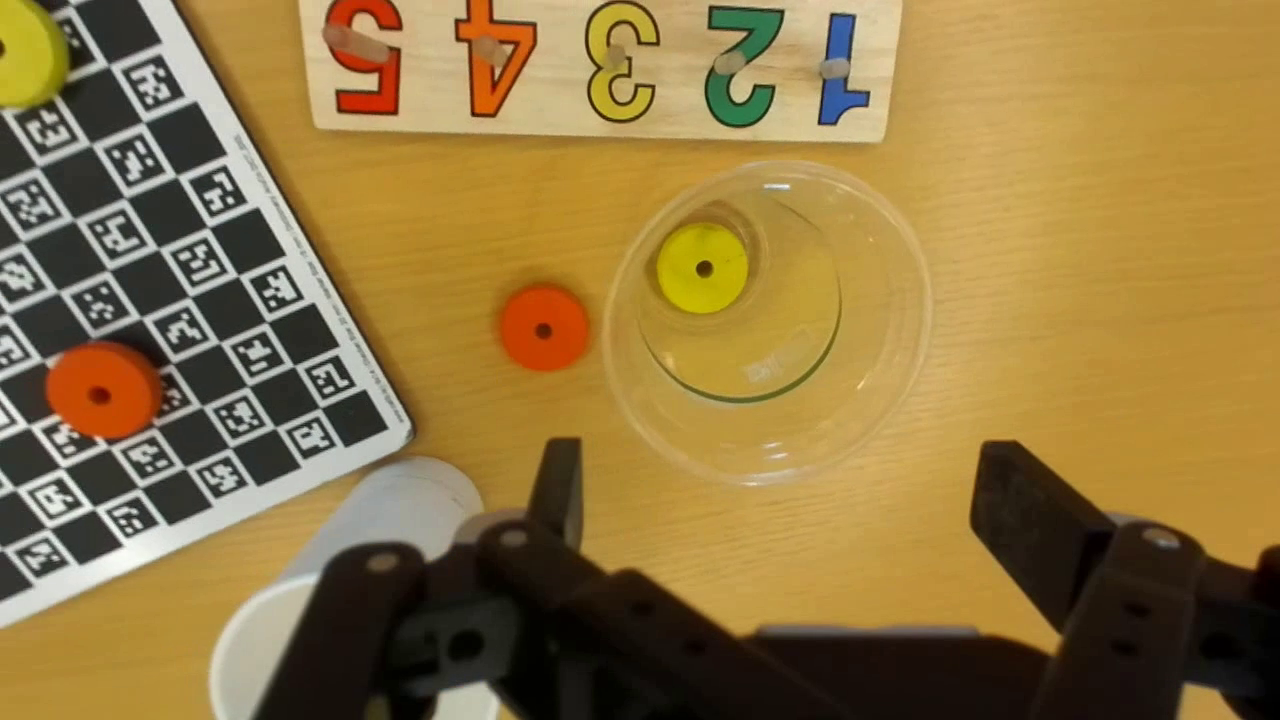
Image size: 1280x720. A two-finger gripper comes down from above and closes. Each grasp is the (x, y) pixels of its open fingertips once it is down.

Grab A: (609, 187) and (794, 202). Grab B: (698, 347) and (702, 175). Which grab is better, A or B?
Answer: B

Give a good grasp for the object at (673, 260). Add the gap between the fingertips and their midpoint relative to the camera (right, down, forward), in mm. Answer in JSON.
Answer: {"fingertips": [[645, 309], [757, 217]], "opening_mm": 59, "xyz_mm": [24, -42, 305]}

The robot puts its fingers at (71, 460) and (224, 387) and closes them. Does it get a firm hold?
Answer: No

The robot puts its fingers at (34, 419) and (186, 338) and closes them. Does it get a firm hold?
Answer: Yes

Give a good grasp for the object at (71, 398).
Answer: [[54, 321], [168, 442]]

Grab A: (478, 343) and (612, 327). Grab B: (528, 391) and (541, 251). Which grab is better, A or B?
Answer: B

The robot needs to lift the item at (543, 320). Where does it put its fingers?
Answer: [[511, 387], [577, 258]]

